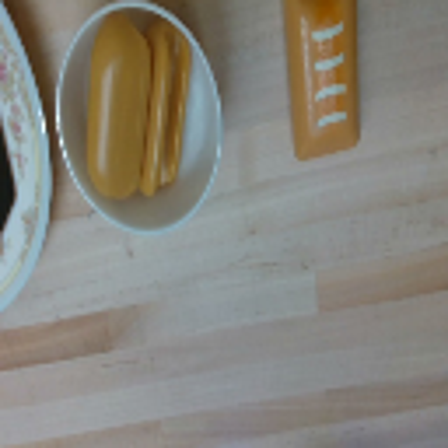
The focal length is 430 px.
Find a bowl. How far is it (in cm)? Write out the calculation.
Pixel: (173, 208)
Edge pixels: (57, 119), (222, 119)
Apparent size = 222 - 57 = 165 px
True size ≈ 11.7 cm
Depth = focal length · true size / apparent size = 430 · 11.7 / 165 = 30.5 cm
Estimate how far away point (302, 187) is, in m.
0.37
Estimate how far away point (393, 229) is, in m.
0.38
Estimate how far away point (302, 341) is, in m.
0.42
